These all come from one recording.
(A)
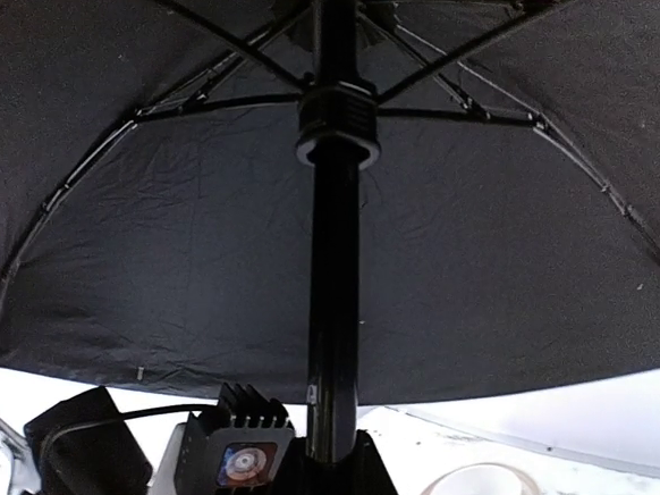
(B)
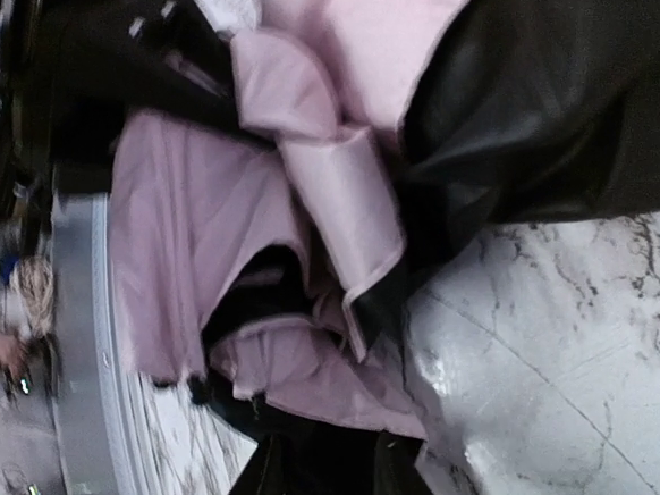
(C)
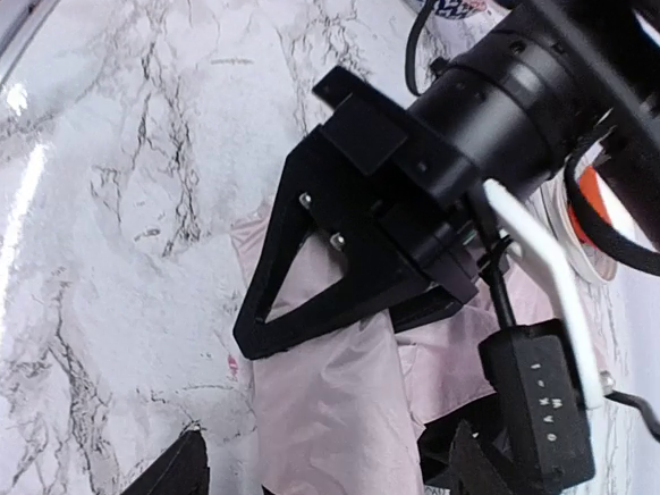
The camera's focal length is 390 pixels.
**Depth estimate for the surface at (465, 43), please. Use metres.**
0.417 m

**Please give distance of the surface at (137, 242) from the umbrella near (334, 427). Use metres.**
0.114 m

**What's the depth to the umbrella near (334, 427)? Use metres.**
0.122 m

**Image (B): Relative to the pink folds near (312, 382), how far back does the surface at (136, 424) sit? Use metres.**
0.145 m

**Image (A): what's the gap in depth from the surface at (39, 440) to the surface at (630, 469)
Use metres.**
0.226 m

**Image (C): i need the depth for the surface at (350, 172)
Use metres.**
0.122 m

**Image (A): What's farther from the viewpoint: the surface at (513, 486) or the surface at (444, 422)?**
the surface at (444, 422)

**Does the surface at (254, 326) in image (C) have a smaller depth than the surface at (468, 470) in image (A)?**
yep

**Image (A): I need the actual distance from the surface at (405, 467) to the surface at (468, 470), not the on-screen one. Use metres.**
0.165 m

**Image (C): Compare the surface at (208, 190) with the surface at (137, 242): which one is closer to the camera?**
the surface at (137, 242)

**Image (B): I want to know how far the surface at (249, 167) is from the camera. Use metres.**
0.101 m

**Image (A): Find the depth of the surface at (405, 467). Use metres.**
0.590 m

